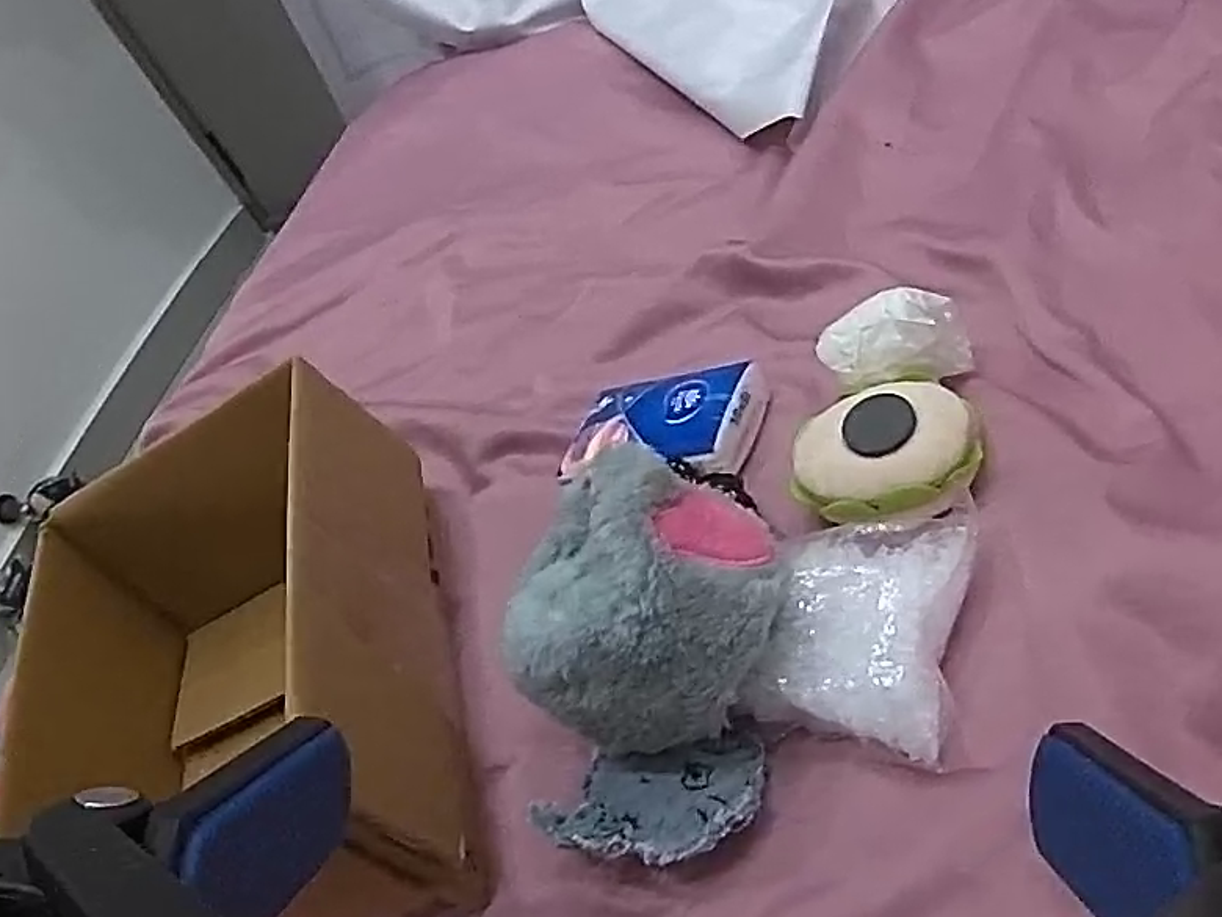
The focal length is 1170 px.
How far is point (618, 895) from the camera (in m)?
0.338
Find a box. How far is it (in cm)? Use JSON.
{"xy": [243, 580], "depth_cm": 49.9}
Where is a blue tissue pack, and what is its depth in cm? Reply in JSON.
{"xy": [696, 417], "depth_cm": 42.1}
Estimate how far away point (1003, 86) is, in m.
0.508
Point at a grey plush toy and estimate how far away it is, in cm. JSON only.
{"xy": [643, 608], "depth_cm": 29.9}
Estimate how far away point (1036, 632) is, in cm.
31.3
